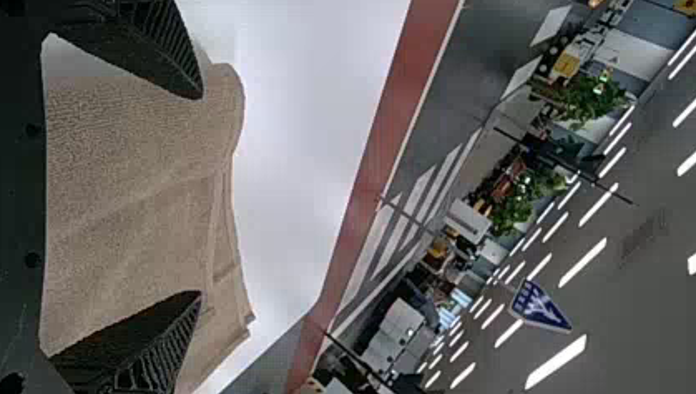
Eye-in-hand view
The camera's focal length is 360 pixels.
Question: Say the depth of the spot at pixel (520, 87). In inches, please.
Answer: About 288.9 in.

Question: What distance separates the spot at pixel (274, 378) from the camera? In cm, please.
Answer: About 479.6 cm.

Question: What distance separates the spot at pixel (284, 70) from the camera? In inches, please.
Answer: About 13.8 in.

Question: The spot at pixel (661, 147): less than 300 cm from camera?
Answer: No.

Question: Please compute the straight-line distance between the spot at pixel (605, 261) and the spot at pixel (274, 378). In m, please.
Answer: About 5.222 m.

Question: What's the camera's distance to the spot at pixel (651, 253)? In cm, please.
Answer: About 432.5 cm.

